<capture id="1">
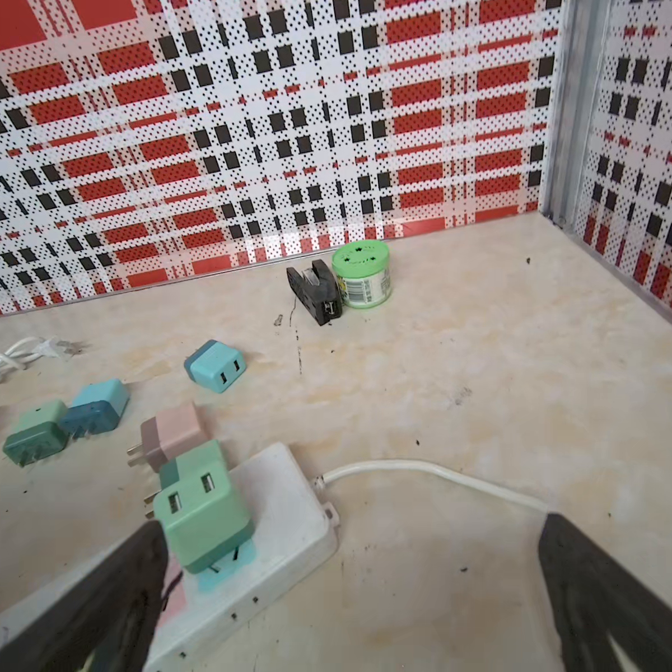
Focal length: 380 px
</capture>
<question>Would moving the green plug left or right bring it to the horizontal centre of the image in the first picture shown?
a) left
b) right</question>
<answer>b</answer>
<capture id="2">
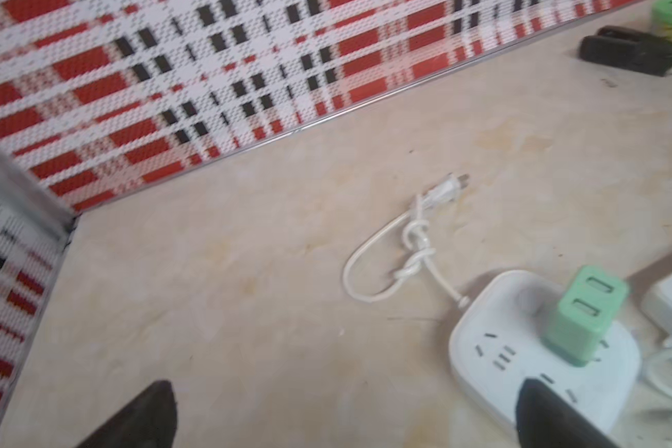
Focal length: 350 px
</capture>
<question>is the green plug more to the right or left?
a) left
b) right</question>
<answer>b</answer>
